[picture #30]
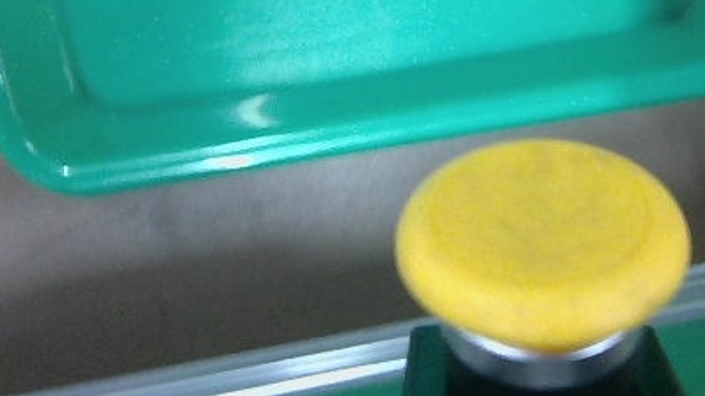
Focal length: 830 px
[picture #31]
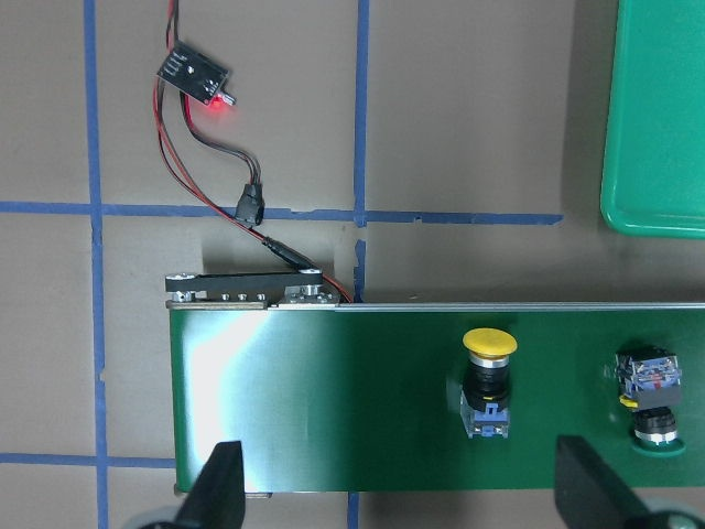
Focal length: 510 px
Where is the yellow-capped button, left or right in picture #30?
Right.
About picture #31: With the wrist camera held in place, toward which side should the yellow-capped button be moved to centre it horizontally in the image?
Left.
